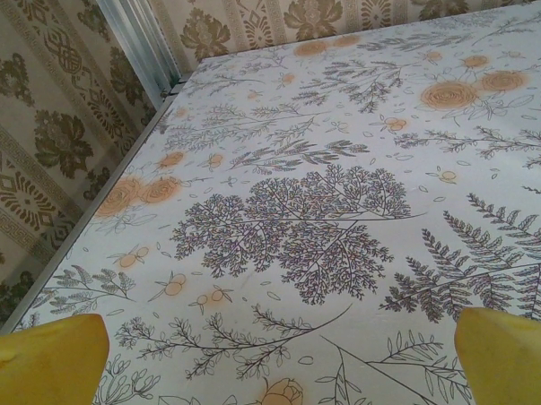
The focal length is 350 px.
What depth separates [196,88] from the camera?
403 mm

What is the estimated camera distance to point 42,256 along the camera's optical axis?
329mm

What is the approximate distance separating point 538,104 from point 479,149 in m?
0.06

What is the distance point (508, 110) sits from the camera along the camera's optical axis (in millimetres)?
243

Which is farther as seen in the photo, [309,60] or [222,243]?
[309,60]

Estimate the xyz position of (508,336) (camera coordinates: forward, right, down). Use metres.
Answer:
(0.073, 0.051, 0.029)

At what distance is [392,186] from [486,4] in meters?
0.29

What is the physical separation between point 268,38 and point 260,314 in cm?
36.7

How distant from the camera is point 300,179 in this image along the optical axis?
24.9 cm

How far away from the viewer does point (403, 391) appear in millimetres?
143

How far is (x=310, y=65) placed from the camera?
1.207 ft

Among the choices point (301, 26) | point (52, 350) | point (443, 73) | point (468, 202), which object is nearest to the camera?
point (52, 350)

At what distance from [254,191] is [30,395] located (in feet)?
0.64

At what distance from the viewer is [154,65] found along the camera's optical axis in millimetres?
466

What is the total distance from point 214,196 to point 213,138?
80 millimetres

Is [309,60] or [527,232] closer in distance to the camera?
[527,232]

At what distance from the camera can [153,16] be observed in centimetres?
44.2

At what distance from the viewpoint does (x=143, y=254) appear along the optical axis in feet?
0.78

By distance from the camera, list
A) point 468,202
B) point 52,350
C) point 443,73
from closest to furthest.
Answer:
point 52,350 < point 468,202 < point 443,73

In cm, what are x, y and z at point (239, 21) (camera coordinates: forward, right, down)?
(43.0, -3.9, -22.4)

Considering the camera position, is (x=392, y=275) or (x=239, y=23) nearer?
(x=392, y=275)

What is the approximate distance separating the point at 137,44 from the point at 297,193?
13.26 inches

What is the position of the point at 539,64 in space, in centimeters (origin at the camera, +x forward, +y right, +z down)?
(27.1, 21.2, -10.9)
